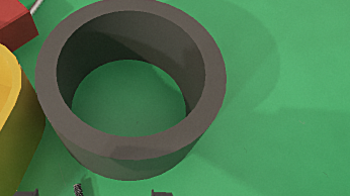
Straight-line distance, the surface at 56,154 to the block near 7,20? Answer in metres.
0.092 m
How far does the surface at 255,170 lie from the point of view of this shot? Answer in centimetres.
17.9 cm
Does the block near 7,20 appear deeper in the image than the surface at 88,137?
Yes
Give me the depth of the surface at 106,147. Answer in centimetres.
12.0 cm
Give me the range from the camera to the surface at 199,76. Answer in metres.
0.158 m
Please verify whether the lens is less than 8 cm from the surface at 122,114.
No
